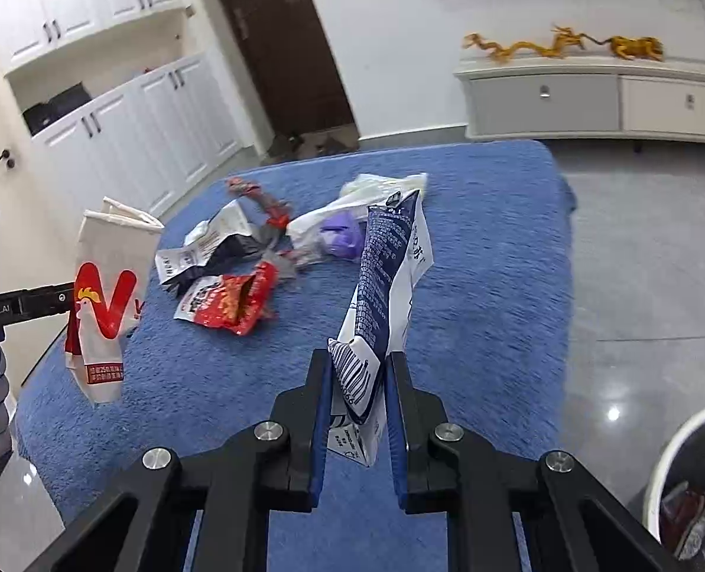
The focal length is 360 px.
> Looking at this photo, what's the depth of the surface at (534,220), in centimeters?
Roughly 29.2 cm
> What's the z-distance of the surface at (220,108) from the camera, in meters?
Roughly 2.343 m
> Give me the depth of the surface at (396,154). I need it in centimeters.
Roughly 48.7 cm
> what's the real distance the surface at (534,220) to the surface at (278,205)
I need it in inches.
Roughly 10.5 in
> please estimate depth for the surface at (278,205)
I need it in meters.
Roughly 0.395 m
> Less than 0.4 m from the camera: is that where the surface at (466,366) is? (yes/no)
Yes
